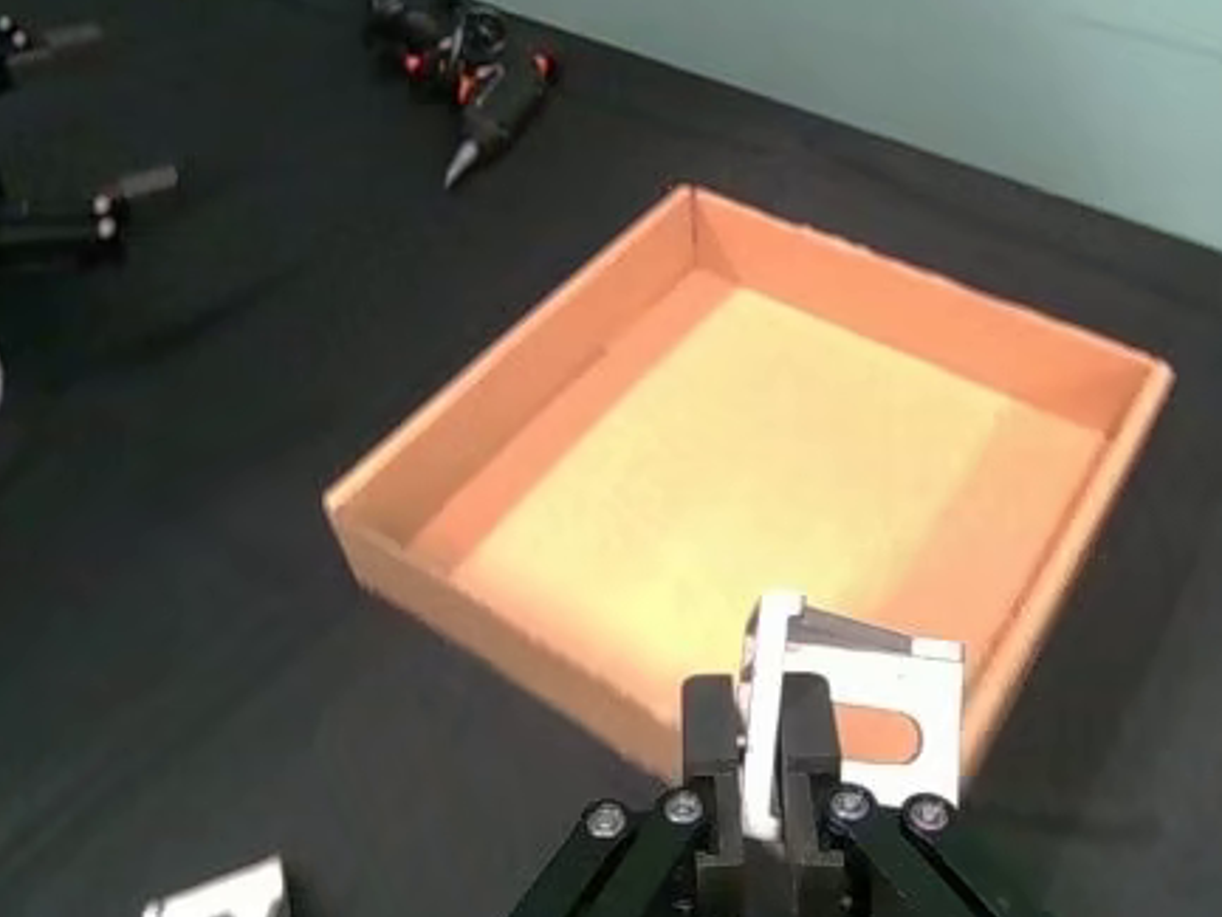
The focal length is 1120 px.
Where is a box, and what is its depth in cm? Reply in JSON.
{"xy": [749, 407], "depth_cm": 42.1}
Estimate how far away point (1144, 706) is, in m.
0.328
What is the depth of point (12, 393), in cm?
44.0
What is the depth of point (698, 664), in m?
0.340
